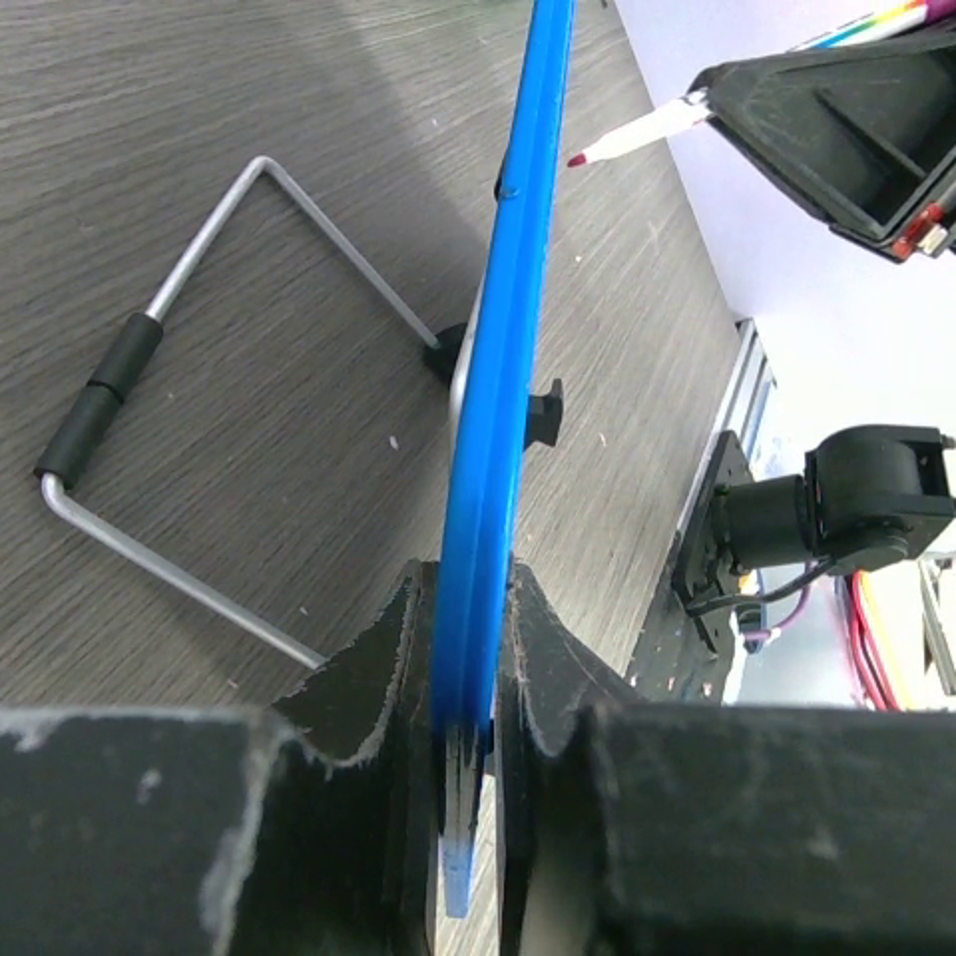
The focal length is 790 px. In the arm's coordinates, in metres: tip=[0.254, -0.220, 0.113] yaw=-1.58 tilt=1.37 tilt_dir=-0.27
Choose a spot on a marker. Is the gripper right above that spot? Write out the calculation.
Marker: pixel (684, 114)
Spot straight below the gripper: (164, 636)
Gap right in the image ≈ 0.087 m
Gap up in the image ≈ 0.173 m
Image right, in the arm's axes = (cos(yaw), sin(yaw)) = (cos(-1.58), sin(-1.58)) = (-0.009, -1.000)
Image up, in the arm's axes = (-sin(yaw), cos(yaw)) = (1.000, -0.009)
Move = gap right × image right + gap up × image up = 0.087 × (-0.009, -1.000) + 0.173 × (1.000, -0.009) = (0.172, -0.089) m
Target = tip + move = (0.254, -0.220) + (0.172, -0.089) = (0.426, -0.309) m
Distance to move = √(0.172² + (-0.089)²) = 0.194 m
Lined up (within 0.02 m)? 0.194 ≥ 0.02, so no
